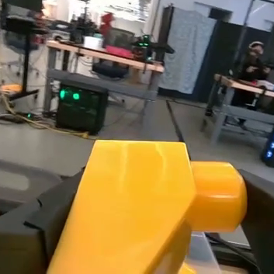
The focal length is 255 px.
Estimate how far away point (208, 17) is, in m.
4.726
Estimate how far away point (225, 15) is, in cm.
466.5
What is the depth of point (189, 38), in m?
4.818
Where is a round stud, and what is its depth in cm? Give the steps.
Location: (219, 197)
Edges: (215, 232), (220, 162)
Span in the image = sqrt((220 - 215)^2 + (232 - 162)^2) = 70 px
True span: about 2.6 cm
Depth = focal length * true span / span in the image = 255 * 2.6 / 70 = 9.5 cm
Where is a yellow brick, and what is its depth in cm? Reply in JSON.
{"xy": [134, 197], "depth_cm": 7.9}
